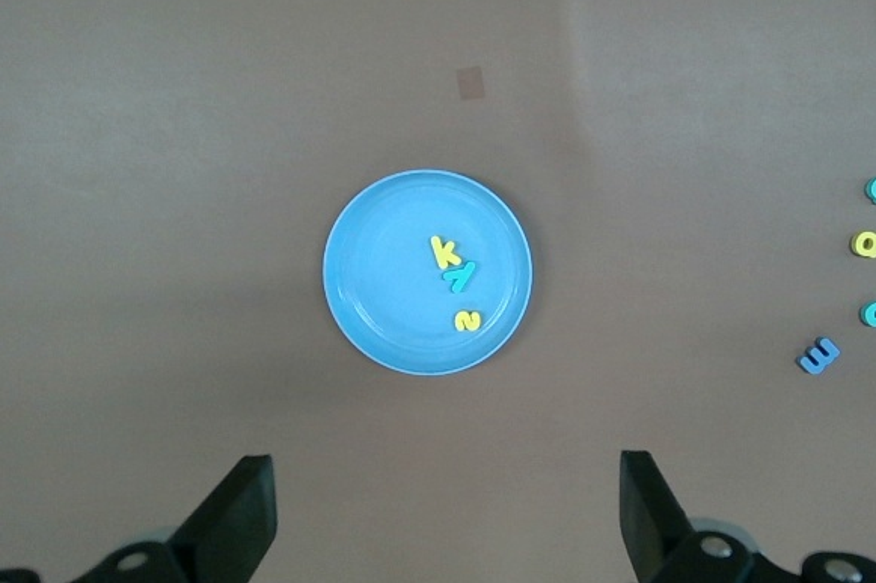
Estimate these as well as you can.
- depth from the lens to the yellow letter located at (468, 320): 57.5 centimetres.
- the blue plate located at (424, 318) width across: 19.8 centimetres.
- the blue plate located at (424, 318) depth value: 57.9 centimetres.
